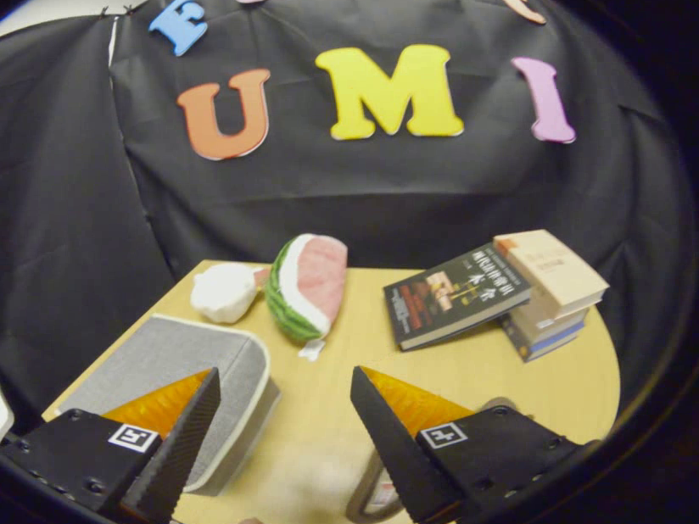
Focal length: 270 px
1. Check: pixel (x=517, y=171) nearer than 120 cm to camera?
Yes
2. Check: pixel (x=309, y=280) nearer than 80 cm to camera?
Yes
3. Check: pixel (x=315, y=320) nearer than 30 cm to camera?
No
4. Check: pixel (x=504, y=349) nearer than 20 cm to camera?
No
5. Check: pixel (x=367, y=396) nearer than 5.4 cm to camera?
No
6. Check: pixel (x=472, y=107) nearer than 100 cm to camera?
Yes
